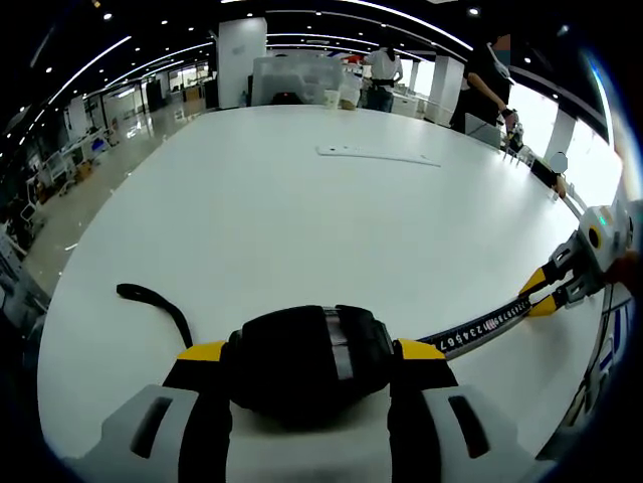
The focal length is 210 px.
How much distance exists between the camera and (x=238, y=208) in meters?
0.26

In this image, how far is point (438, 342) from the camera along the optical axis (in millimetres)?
144

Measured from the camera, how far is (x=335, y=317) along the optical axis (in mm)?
84

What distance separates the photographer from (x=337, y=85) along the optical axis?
0.83 meters

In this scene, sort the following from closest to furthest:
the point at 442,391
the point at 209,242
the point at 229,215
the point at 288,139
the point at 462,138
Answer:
the point at 442,391 → the point at 209,242 → the point at 229,215 → the point at 288,139 → the point at 462,138

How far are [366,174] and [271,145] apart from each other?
0.726 ft

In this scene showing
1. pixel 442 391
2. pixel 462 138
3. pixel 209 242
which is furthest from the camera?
pixel 462 138

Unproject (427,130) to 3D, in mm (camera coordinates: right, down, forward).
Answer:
(497, -515, 756)

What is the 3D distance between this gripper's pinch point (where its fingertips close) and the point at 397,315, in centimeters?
9.0

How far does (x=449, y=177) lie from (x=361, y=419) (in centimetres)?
48.2

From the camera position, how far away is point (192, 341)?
0.435 feet

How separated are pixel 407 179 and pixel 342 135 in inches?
9.59

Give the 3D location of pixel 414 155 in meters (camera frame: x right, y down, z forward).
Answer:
(0.247, -0.226, 0.461)

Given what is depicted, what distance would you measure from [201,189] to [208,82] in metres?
5.62

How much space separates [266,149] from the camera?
0.41m

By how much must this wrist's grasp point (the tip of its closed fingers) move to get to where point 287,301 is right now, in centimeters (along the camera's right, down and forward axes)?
(-2.9, -1.0, 6.3)

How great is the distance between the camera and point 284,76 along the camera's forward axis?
80.4 centimetres

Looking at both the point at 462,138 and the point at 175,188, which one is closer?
the point at 175,188

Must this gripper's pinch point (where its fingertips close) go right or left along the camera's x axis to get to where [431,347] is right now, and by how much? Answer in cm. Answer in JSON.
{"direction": "right", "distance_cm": 5.5}

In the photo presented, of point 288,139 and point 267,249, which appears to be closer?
point 267,249

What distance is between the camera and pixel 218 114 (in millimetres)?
734

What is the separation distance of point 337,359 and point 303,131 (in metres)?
0.56

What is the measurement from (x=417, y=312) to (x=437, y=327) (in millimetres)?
26

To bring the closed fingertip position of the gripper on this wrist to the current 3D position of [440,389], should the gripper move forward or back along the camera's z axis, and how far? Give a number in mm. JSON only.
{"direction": "back", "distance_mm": 61}

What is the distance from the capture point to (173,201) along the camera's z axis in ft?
0.89

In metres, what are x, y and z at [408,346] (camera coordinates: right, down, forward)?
(0.047, 0.052, 0.093)

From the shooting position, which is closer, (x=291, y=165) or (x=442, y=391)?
(x=442, y=391)
